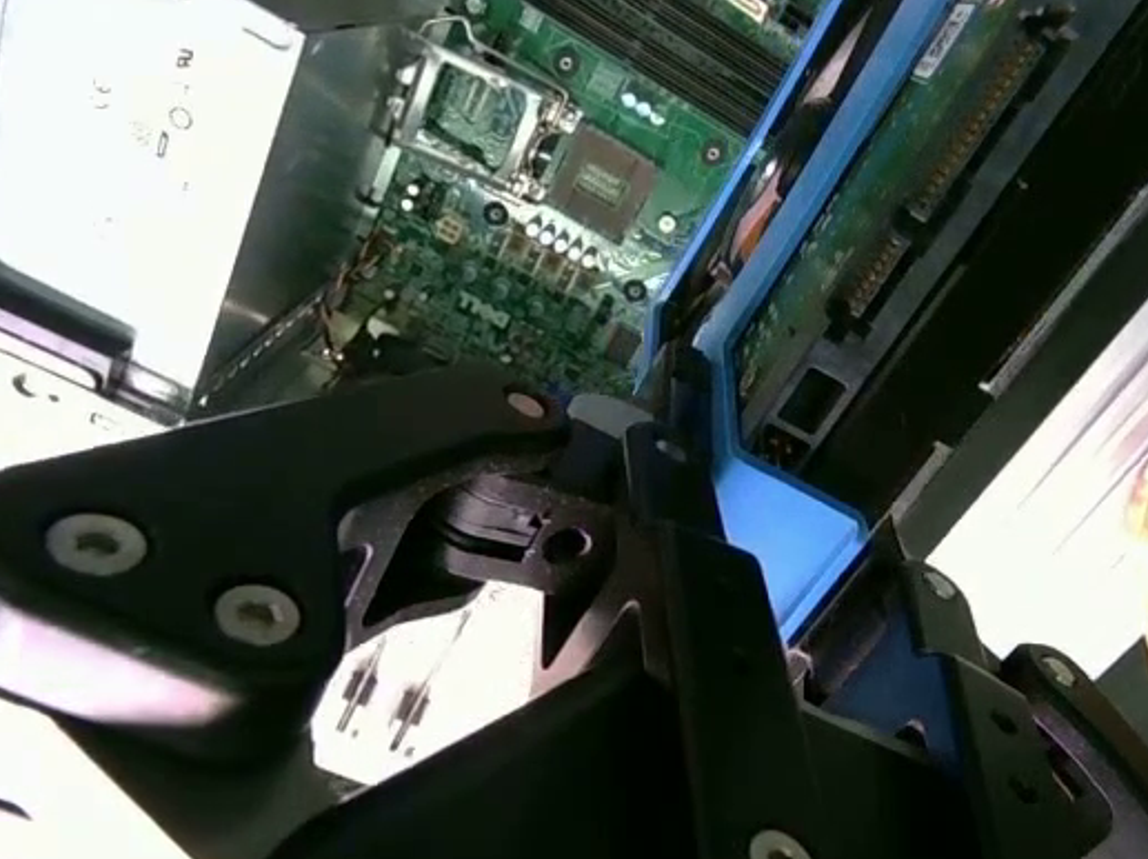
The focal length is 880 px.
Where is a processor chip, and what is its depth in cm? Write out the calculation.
Position in the image: (605, 180)
Edge pixels: (563, 163), (642, 205)
Apparent size = √((642 - 563)² + (205 - 163)²) = 89 px
Real size ≈ 4.0 cm
Depth = focal length · real size / apparent size = 880 · 4.0 / 89 = 39.6 cm
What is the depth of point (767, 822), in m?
0.069
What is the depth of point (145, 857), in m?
0.064
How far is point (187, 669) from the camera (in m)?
0.062
